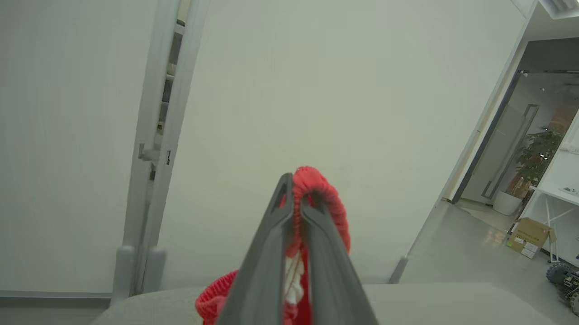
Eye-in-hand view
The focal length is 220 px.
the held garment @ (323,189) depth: 9.4cm
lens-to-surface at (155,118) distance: 46.9cm
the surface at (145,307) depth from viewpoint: 31.5cm
